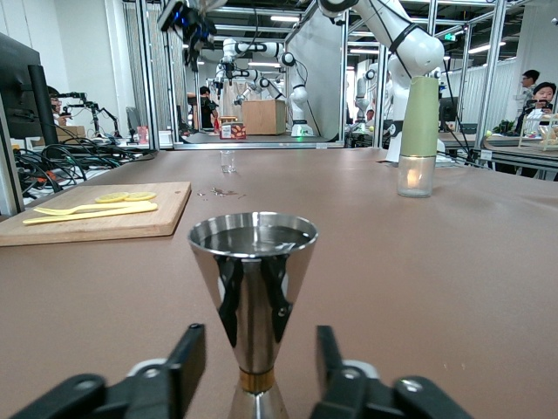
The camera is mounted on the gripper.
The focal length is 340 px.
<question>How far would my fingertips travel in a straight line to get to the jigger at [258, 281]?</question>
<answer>Approximately 73 millimetres.</answer>
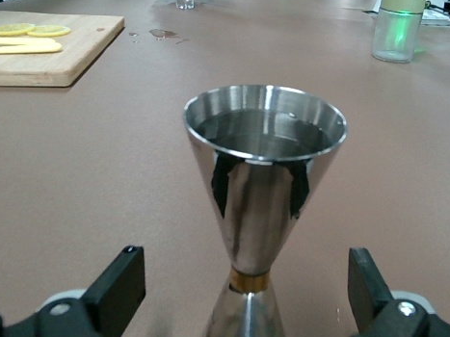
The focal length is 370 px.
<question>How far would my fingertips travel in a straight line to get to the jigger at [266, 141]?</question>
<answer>Approximately 69 millimetres.</answer>
